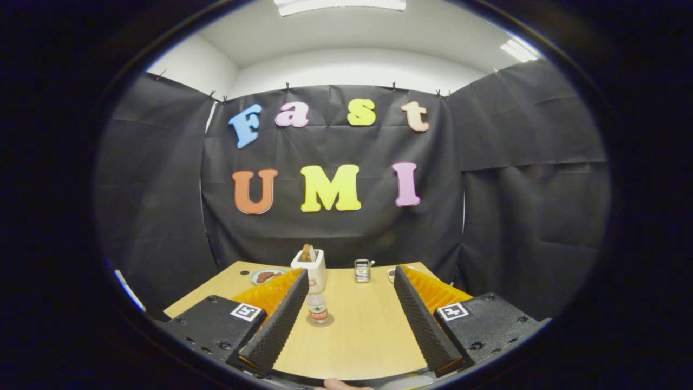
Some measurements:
- Camera distance of the wooden table located at [368, 330]? In cm, please.
- Around 43 centimetres
- I need to know which of pixel [496, 253] and the round coaster located at [320, 321] is farther from the camera.
- Pixel [496, 253]
- What's the 3D distance the wooden table located at [368, 330] to the round coaster located at [320, 321]? In cm, please.
- Around 17 centimetres
- Range to pixel [461, 284]? In cm, please.
- Around 103 centimetres
- Distance of pixel [255, 186] from camera < 41 centimetres? Return a boolean.
- False
- I need the actual distance from pixel [454, 153] to pixel [374, 136], not the on-screen one. In cm, please.
- Around 60 centimetres
